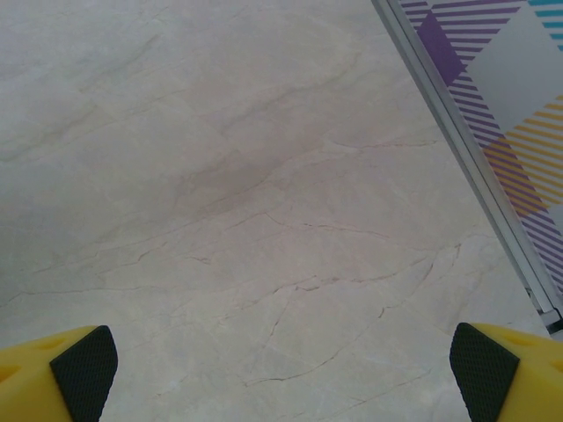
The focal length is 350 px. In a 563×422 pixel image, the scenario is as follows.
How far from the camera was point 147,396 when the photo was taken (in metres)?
0.257

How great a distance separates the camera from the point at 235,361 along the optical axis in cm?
26.9

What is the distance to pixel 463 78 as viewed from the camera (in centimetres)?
40.4

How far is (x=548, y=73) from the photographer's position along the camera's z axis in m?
0.314

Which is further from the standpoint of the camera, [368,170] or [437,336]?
[368,170]

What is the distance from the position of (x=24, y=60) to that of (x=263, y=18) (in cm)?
23.9

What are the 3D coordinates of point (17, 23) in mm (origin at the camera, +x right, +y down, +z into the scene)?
(-257, -187, 339)

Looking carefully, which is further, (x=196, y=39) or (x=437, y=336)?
(x=196, y=39)

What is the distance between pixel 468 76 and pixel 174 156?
342mm

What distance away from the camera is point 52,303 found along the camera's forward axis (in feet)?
0.884

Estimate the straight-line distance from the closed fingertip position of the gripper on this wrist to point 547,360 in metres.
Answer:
0.058

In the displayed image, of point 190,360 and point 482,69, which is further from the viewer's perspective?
point 482,69

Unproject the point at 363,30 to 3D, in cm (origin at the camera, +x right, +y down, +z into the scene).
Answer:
(9.4, -19.9, 37.5)

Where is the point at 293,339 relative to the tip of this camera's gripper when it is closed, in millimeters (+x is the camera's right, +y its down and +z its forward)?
(11, 68, 185)

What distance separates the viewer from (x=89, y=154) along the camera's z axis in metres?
0.307

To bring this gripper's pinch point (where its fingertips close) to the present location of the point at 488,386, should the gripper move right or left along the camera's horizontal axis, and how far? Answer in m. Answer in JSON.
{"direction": "right", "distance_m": 0.046}

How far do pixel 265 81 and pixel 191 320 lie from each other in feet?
0.771

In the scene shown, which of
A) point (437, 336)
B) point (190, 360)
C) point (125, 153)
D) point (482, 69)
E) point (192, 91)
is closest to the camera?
point (190, 360)

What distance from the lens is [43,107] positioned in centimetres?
31.5

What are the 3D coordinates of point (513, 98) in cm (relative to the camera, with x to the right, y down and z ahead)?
(24.3, -11.8, 35.3)

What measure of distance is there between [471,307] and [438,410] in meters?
0.089

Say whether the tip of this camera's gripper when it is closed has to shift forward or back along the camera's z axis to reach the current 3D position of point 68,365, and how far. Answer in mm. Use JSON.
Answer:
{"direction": "back", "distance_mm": 18}

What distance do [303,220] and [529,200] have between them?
25.6cm

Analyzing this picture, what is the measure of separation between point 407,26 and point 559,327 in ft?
1.215

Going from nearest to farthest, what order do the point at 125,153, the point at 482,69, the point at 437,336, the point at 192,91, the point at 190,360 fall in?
the point at 190,360 → the point at 437,336 → the point at 125,153 → the point at 192,91 → the point at 482,69

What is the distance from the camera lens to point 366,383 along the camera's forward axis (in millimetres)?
273

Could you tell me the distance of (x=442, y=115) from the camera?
375 millimetres
